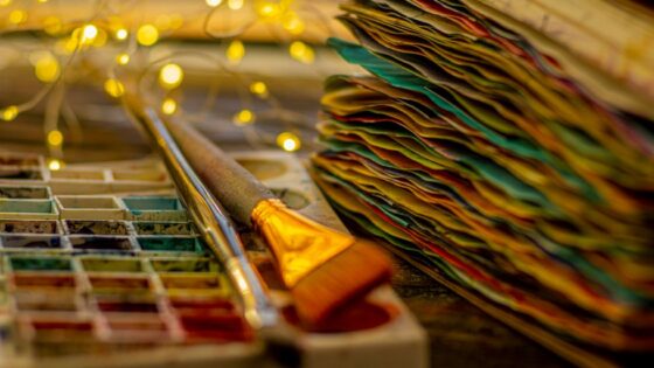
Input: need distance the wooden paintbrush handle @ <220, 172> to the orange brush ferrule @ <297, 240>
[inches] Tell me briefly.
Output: Around 2.4 inches.
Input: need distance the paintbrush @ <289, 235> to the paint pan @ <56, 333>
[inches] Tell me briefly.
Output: Around 3.2 inches.
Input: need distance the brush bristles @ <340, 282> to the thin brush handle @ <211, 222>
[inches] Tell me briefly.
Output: Around 2.5 inches.
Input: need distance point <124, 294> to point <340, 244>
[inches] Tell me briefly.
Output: Around 2.3 inches.
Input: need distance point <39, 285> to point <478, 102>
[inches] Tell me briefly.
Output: Around 5.1 inches.
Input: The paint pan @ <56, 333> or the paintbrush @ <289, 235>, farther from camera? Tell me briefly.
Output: The paintbrush lies farther out.
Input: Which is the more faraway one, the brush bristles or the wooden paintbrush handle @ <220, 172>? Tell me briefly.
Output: It would be the wooden paintbrush handle.
